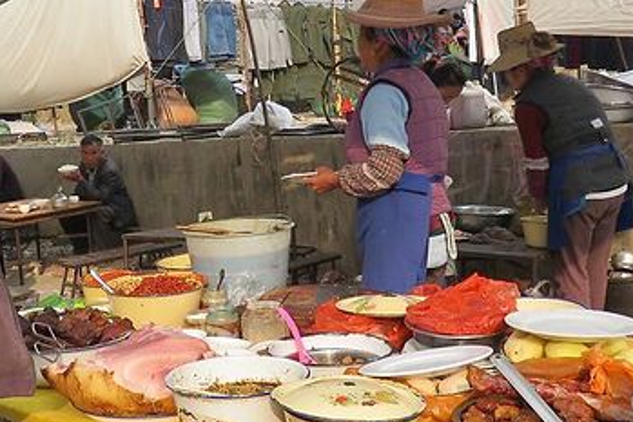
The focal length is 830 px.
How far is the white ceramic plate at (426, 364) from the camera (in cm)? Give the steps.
Edge pixels: (358, 373), (494, 352)
Actual size across the line of sight ~ 34.8 cm
Apparent size = sqrt((494 - 358)**2 + (373 - 352)**2) = 138 px
Depth = focal length * actual size / apparent size = 830 * 34.8 / 138 = 209.3 cm
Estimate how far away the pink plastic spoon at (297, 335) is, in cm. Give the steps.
Edge pixels: (282, 306), (308, 365)
Actual size across the line of sight ~ 18.1 cm
Apparent size = sqrt((308 - 282)**2 + (365 - 306)**2) = 64 px
Depth = focal length * actual size / apparent size = 830 * 18.1 / 64 = 234.7 cm
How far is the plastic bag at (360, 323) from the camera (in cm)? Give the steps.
Edge pixels: (313, 315), (410, 335)
Actual size across the line of sight ~ 30.1 cm
Apparent size = sqrt((410 - 313)**2 + (335 - 315)**2) = 99 px
Depth = focal length * actual size / apparent size = 830 * 30.1 / 99 = 252.4 cm
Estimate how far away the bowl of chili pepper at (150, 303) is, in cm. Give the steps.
Edge pixels: (108, 298), (201, 298)
Actual size across the line of sight ~ 32.9 cm
Apparent size = 201 - 108 = 93 px
Depth = focal length * actual size / apparent size = 830 * 32.9 / 93 = 293.6 cm
